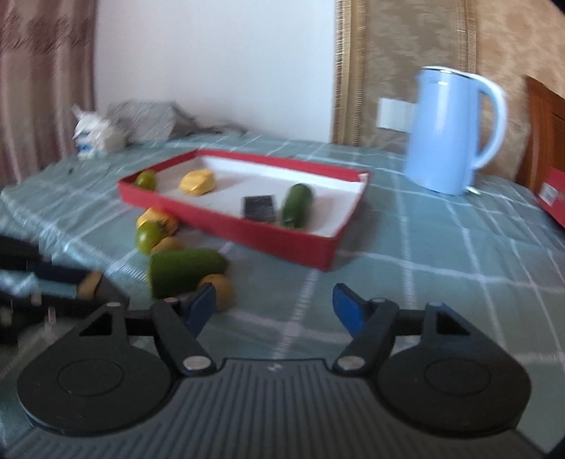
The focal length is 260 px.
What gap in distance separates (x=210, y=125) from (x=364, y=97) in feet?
1.61

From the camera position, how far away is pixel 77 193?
38.3cm

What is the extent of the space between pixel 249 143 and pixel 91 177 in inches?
15.39

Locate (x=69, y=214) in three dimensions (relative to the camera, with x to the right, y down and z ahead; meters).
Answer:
(-0.316, -0.015, 0.314)

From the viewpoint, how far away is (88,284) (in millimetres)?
130

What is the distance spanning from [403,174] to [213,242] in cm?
40.1

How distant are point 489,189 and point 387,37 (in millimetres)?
483

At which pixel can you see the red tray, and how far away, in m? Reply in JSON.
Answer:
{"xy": [283, 244], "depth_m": 0.233}

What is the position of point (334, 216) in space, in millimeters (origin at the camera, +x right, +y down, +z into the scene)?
(71, -9, 308)

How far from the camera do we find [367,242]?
270mm

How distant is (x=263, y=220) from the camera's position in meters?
0.27

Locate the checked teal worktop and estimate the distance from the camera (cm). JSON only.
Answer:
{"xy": [406, 261], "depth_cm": 23.9}

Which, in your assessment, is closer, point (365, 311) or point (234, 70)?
point (365, 311)

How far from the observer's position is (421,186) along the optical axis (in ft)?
1.40

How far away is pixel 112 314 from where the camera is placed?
7.2 cm

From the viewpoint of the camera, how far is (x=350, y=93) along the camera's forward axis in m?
0.66

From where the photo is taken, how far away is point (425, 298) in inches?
7.64

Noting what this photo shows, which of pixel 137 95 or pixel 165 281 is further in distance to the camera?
pixel 137 95

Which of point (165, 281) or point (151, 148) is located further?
point (151, 148)
